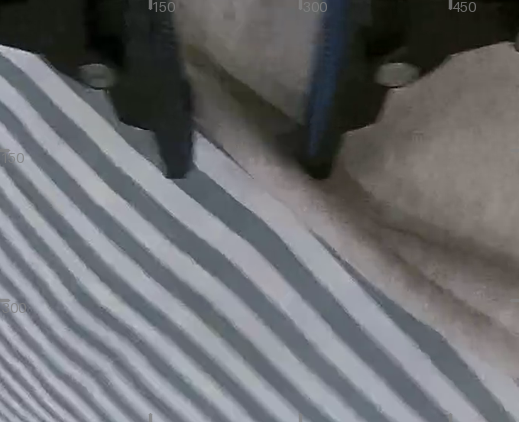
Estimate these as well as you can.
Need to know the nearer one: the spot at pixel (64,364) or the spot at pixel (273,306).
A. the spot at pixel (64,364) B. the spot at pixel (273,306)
B
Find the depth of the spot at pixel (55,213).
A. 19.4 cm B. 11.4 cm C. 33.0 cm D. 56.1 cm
A
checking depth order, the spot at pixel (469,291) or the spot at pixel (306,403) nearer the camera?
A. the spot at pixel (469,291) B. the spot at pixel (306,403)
A
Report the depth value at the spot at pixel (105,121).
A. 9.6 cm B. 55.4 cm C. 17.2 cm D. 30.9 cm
C
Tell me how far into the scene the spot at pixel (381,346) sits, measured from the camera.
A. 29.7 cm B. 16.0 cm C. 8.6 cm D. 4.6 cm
B
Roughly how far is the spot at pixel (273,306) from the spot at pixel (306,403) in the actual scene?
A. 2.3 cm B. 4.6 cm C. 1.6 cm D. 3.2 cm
B
